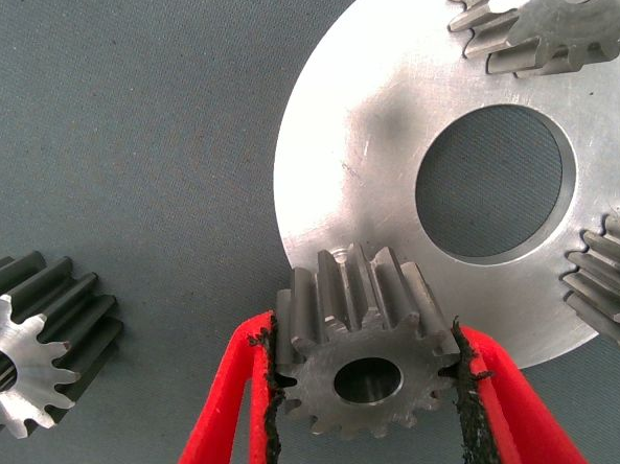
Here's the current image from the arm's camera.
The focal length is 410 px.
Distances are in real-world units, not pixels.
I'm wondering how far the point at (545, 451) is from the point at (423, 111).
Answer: 9.1 centimeters
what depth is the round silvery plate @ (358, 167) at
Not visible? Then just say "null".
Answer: 12.5 centimeters
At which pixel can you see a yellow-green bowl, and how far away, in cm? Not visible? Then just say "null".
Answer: null
